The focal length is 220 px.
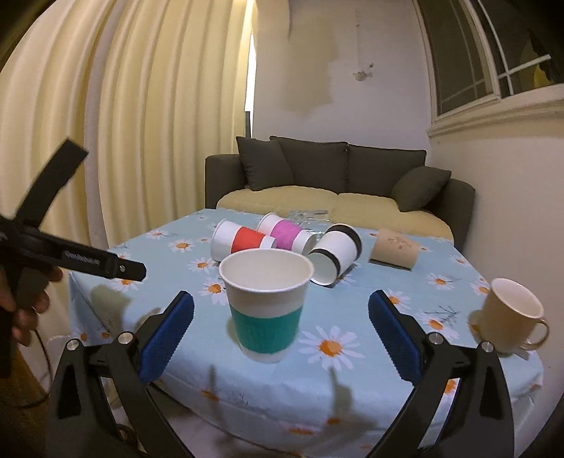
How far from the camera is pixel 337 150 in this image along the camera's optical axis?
1.29 m

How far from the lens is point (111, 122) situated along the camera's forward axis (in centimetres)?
59.6

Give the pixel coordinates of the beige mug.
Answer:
[511,317]

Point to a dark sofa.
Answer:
(338, 176)

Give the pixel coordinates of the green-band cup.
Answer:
[267,303]

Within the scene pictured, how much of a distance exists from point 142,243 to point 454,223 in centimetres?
114.2

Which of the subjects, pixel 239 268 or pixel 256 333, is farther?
pixel 239 268

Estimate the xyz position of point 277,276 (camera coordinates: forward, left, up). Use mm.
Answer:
(178, 2, -35)

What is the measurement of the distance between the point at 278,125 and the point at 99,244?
1.44 meters

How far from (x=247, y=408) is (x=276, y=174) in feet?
3.89

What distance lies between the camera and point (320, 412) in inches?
5.37

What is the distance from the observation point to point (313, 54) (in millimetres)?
1231

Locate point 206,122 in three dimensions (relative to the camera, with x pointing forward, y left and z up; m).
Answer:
(1.191, 0.465, 0.714)

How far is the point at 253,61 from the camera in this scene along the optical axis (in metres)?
1.44

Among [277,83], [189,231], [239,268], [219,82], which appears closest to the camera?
[239,268]

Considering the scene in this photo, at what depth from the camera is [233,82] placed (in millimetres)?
1351

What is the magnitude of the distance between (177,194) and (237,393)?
1154 mm

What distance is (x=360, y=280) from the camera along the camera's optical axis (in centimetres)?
31.8

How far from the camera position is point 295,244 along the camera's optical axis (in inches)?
13.83

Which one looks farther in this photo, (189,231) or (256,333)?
(189,231)

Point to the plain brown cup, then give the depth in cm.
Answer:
[395, 252], 34.2 cm
